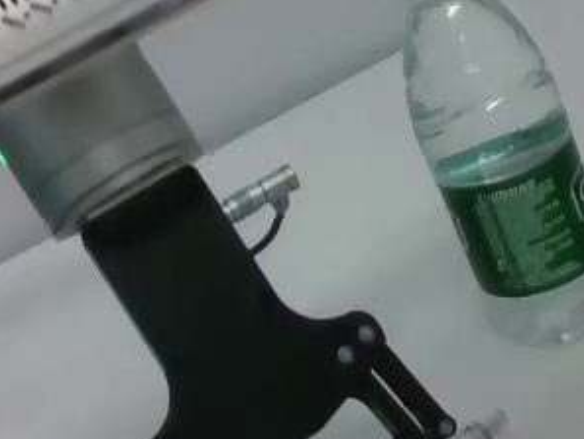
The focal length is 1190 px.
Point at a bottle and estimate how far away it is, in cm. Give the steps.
Position in the image: (482, 97)
Edge pixels: (426, 158), (563, 110)
Size in pixels = sqrt((563 - 426)**2 + (158 - 110)**2) = 145 px
Physical size ~ 5.7 cm
Distance = focal length * physical size / size in pixels = 1190 * 5.7 / 145 = 46.8 cm
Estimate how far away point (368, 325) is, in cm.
38.2
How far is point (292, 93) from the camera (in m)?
0.925
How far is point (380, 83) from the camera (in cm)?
88.6
